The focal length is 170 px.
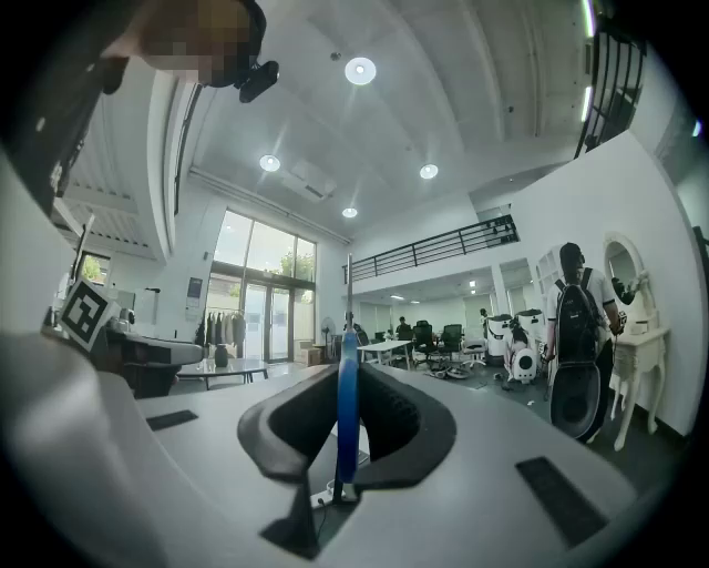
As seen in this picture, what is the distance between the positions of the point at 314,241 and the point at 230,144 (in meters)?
4.279

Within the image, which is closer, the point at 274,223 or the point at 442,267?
the point at 442,267

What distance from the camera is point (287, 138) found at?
3.261 m

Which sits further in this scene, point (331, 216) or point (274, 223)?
point (331, 216)

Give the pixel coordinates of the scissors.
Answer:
[347,423]

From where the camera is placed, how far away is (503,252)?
3.461 meters

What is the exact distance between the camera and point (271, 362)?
14.468 feet

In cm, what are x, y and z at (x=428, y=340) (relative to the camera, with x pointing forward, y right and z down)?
(398.0, 199.0, 156.9)

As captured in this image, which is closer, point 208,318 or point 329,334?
point 208,318

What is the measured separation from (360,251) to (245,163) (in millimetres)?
5135

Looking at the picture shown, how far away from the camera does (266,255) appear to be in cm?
497.1

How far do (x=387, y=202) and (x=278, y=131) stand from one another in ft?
14.053

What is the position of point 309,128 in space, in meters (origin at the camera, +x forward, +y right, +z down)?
(3.110, -0.997, -3.607)

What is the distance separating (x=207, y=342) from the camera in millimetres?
2895

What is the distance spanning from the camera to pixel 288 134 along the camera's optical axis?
3176mm

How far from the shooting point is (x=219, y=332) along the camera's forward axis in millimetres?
3127

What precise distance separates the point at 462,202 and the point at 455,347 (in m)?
4.398

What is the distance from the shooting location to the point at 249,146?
127.73 inches
